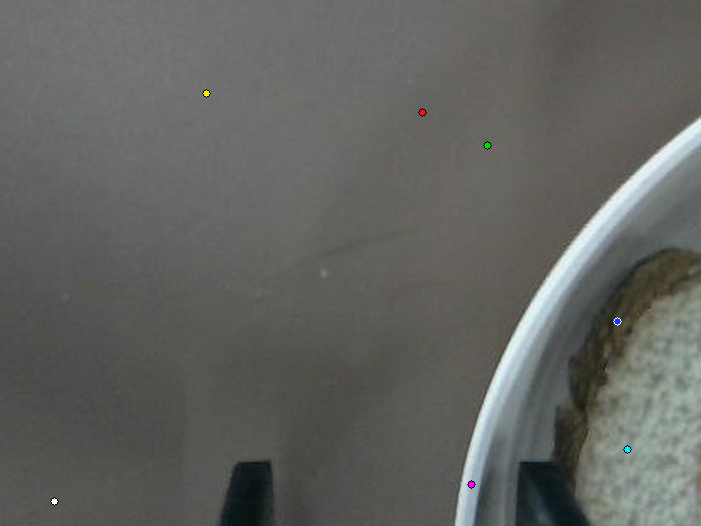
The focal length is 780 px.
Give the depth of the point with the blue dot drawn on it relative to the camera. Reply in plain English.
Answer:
It's 0.147 m away.
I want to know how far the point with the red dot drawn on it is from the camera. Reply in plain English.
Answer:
I'd say 0.150 m.
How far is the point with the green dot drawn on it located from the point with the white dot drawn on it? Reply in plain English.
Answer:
It's about 0.118 m.
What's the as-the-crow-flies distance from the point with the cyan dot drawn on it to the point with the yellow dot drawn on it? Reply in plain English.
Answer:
I get 0.105 m.
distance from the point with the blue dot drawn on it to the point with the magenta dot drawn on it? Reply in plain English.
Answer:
Looks like 0.041 m.
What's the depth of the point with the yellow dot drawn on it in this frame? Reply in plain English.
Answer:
That's 0.146 m.
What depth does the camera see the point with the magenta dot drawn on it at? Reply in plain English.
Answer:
About 0.148 m.
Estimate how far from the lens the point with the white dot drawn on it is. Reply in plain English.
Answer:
The depth is 0.169 m.
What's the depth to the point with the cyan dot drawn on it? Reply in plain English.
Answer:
0.152 m or so.
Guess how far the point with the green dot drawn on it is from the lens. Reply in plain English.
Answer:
0.152 m.
